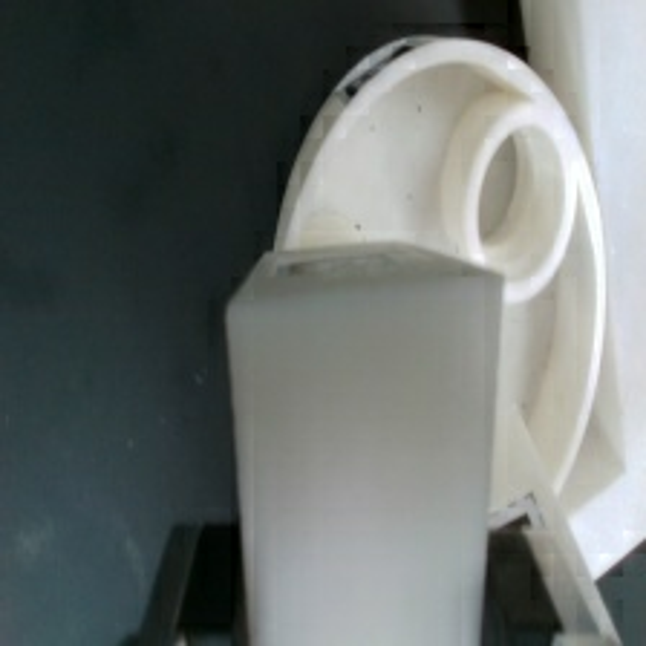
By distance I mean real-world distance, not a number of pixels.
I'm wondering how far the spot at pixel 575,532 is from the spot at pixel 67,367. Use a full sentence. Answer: The spot at pixel 67,367 and the spot at pixel 575,532 sit about 174 mm from each other.
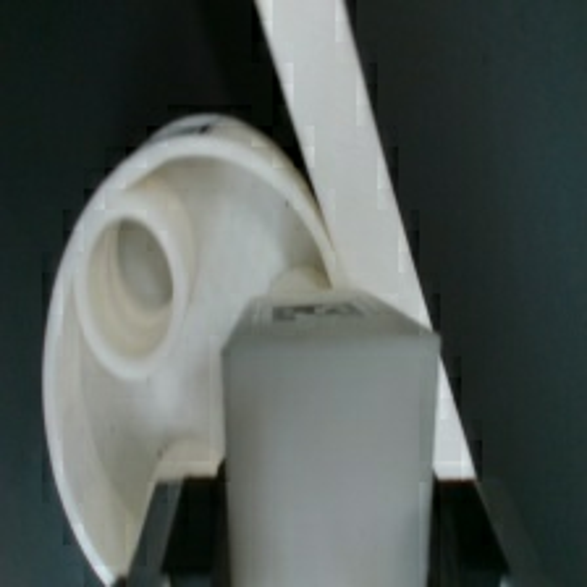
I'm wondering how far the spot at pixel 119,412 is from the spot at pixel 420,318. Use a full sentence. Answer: The spot at pixel 420,318 and the spot at pixel 119,412 sit about 112 mm from each other.
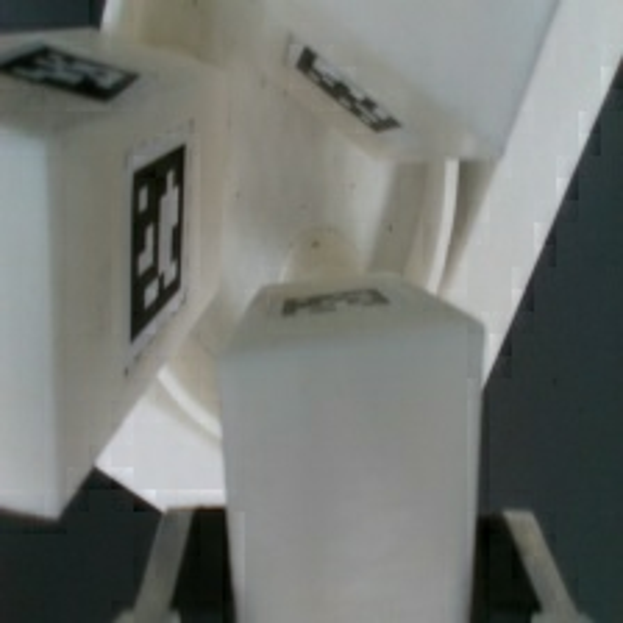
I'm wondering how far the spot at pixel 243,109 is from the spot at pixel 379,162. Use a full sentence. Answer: The spot at pixel 379,162 and the spot at pixel 243,109 sit about 45 mm from each other.
